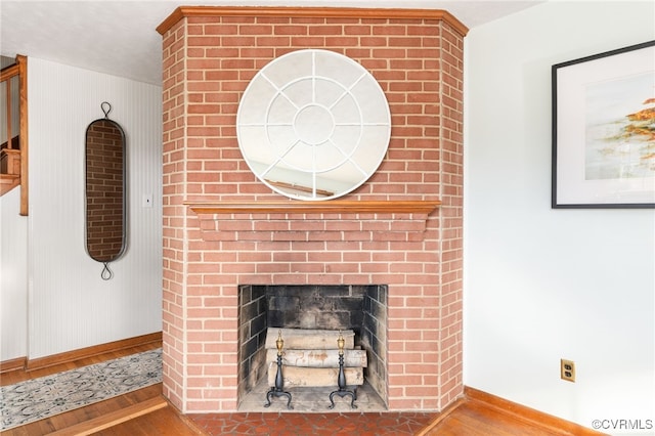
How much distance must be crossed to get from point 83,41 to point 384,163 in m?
2.08

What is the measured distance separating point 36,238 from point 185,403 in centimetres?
174

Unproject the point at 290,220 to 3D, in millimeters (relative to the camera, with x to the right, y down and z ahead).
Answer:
(-198, 14, 2014)

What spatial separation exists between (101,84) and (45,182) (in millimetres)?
887

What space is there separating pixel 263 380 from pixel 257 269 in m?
0.84

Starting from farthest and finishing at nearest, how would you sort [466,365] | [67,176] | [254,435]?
1. [67,176]
2. [466,365]
3. [254,435]

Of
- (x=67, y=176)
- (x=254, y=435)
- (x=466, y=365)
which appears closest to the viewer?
(x=254, y=435)

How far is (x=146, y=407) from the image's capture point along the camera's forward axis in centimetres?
214

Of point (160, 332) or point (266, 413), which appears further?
point (160, 332)

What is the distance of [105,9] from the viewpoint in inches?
79.5

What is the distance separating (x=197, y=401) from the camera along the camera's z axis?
209cm

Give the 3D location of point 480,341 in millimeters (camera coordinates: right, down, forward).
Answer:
(903, 728, 2248)

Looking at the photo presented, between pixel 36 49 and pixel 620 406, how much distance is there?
402 cm

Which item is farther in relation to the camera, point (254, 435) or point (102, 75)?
point (102, 75)

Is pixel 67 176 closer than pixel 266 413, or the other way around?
pixel 266 413

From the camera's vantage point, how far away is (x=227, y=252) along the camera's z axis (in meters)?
2.07

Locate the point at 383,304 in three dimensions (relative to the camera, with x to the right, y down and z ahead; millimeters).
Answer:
(320, 496, 2184)

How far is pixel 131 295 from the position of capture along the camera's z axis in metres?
3.21

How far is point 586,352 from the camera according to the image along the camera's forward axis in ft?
6.19

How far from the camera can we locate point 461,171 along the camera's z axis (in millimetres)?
2256

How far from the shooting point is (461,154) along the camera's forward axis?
7.40ft

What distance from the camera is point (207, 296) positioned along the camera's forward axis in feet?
6.84

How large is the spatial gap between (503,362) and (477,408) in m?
0.30
